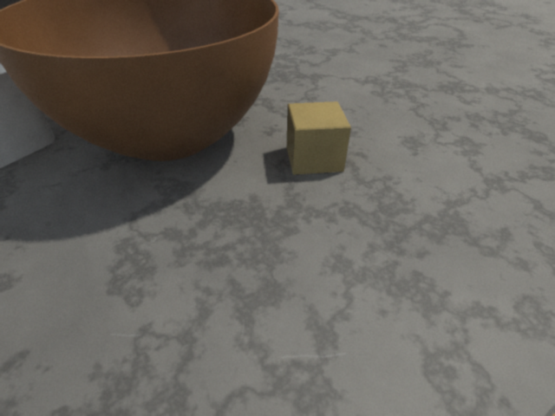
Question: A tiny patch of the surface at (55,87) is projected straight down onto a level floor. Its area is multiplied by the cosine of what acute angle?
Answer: About 81°.

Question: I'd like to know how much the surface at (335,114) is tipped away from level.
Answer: About 0°.

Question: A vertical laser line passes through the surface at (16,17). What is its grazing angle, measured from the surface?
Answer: About 2°.

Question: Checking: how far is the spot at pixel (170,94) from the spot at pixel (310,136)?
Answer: About 97 millimeters.

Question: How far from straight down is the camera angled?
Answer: About 48°.

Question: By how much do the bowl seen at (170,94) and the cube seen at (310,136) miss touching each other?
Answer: About 22 millimeters.

